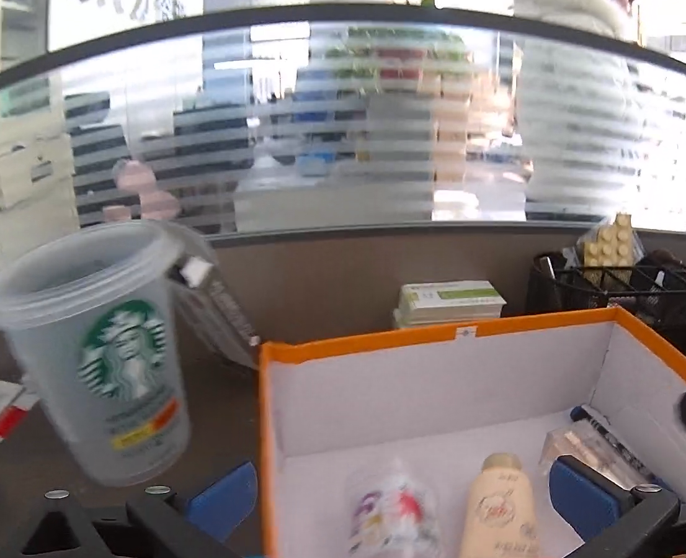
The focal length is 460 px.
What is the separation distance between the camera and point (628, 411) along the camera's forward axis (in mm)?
324

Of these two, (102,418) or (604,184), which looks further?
(604,184)

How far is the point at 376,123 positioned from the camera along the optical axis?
423mm

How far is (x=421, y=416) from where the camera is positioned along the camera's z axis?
349 mm

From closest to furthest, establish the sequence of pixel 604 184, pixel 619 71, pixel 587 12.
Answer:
pixel 619 71 < pixel 604 184 < pixel 587 12

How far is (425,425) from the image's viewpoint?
35.4 centimetres

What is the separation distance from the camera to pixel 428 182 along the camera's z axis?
0.447m

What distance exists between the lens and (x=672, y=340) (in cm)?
40.6

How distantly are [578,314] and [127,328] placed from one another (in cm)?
33.3

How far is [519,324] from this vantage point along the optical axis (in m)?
0.328

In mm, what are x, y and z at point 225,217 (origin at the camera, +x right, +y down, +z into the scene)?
(-116, -62, 446)

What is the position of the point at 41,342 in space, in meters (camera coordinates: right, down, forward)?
(-0.199, 0.033, 0.254)

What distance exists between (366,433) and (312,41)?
0.345 metres

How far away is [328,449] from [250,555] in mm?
112

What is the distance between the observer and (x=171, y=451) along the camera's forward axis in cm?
34.5

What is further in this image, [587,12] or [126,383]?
[587,12]

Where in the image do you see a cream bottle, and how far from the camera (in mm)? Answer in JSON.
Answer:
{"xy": [500, 520], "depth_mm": 239}

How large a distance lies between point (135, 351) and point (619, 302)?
16.43 inches
